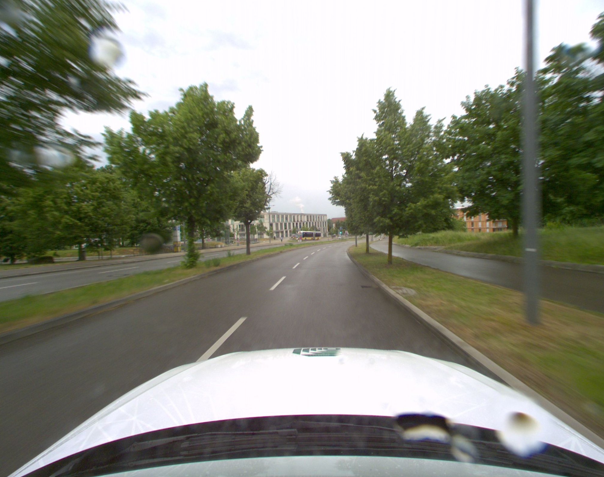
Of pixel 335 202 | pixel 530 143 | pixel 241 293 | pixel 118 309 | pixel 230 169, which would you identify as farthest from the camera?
pixel 335 202

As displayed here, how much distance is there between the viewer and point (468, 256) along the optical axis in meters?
15.5

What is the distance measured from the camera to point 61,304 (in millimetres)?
6652

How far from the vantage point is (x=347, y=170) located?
12.7 meters

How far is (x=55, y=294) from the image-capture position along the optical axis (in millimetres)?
8306

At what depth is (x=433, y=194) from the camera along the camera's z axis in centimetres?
1096

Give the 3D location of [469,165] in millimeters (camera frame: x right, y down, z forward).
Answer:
(8474, -3621, 14379)

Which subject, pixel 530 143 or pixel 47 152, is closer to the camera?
pixel 530 143

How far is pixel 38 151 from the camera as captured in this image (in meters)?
5.28

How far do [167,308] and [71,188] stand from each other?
9.75 ft

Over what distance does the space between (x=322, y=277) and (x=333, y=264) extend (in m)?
5.36

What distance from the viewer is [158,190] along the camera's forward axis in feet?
41.9

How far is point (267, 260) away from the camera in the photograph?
65.5 feet

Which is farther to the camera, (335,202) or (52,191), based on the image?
(335,202)

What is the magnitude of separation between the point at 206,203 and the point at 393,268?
9988 millimetres

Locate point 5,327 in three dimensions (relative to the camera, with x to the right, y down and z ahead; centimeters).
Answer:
(-493, 146, 509)

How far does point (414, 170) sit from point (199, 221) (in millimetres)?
9527

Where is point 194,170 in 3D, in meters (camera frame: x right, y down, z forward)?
(-4.67, -2.95, 12.99)

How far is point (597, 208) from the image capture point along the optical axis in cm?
1900

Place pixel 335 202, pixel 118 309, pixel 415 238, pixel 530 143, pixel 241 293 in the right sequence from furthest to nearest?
pixel 415 238
pixel 335 202
pixel 241 293
pixel 118 309
pixel 530 143

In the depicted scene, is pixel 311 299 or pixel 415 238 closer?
pixel 311 299

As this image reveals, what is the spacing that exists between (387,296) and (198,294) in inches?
201

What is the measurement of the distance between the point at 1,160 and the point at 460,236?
26.9 metres
